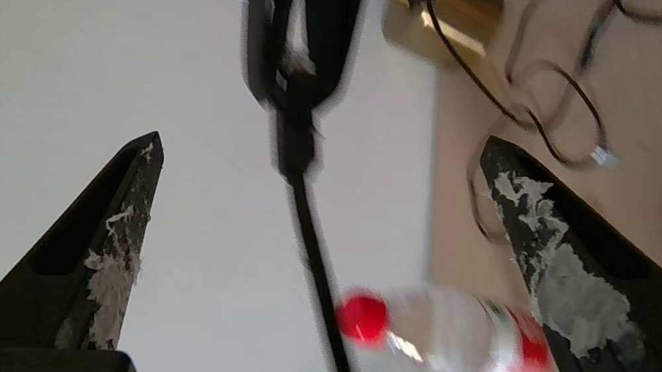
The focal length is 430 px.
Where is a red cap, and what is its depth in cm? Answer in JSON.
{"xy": [361, 311], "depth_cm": 26.5}
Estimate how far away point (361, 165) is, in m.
0.55
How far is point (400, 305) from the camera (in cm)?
28.2
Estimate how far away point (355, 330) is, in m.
0.26
